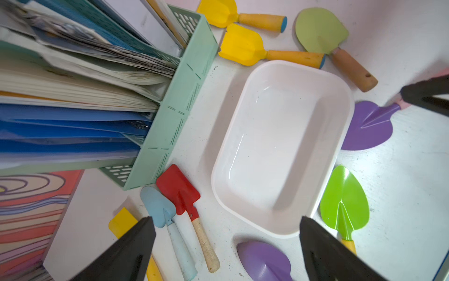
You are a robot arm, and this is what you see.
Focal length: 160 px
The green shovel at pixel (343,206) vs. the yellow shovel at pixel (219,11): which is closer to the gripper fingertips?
the green shovel

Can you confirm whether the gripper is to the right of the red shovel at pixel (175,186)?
yes

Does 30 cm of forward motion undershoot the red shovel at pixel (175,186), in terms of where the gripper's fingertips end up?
no

